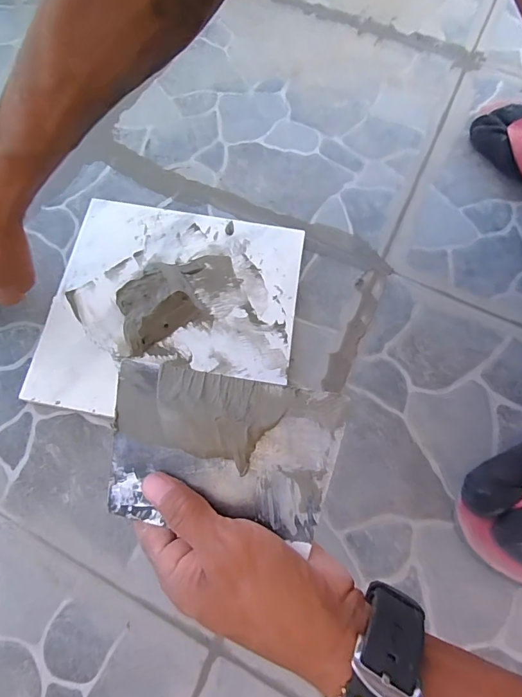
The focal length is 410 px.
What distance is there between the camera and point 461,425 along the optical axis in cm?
42.6

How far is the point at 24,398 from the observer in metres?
0.38

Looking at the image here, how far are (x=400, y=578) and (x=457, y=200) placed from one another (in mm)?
426

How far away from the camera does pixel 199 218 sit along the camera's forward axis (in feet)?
1.55

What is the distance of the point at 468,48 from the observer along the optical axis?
25.64 inches

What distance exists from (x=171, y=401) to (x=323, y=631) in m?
0.14

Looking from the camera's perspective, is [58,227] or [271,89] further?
[271,89]

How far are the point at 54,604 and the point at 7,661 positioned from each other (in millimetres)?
50

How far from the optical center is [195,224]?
0.47m

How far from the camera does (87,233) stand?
17.47 inches

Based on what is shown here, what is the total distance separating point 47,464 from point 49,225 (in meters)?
0.27

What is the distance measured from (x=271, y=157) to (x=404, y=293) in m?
0.24

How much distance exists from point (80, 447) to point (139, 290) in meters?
0.16

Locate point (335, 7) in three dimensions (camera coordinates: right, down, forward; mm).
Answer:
(115, -550, 667)

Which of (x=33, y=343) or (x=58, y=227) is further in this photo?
(x=58, y=227)

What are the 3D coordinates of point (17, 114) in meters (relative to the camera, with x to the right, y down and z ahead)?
(-0.156, -0.150, 0.242)

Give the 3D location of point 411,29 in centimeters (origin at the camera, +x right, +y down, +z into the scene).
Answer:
(22.6, -49.1, 65.1)

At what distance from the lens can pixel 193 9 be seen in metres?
0.24

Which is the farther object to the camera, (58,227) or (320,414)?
(58,227)

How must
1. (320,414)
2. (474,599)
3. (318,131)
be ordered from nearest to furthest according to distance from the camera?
1. (320,414)
2. (474,599)
3. (318,131)

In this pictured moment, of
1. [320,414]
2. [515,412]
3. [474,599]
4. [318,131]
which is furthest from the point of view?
[318,131]

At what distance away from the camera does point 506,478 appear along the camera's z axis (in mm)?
376

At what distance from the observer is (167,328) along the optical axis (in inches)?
16.24
